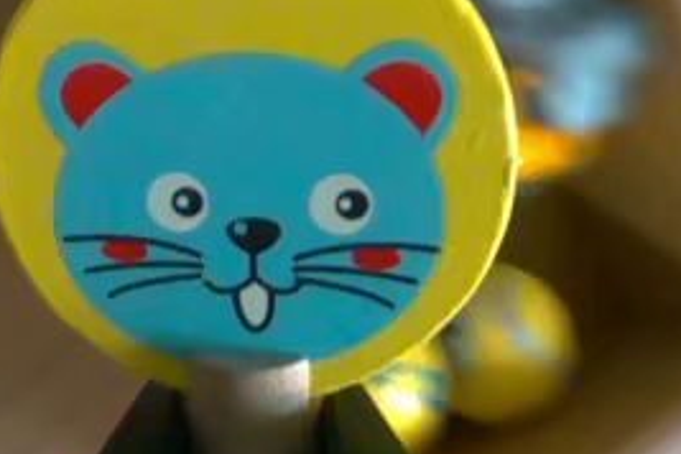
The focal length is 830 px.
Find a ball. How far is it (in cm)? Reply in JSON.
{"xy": [508, 337], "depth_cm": 28.6}
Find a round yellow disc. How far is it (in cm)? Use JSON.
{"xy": [253, 164], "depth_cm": 7.6}
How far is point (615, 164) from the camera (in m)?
0.338
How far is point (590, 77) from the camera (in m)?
0.291
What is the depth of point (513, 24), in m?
0.289
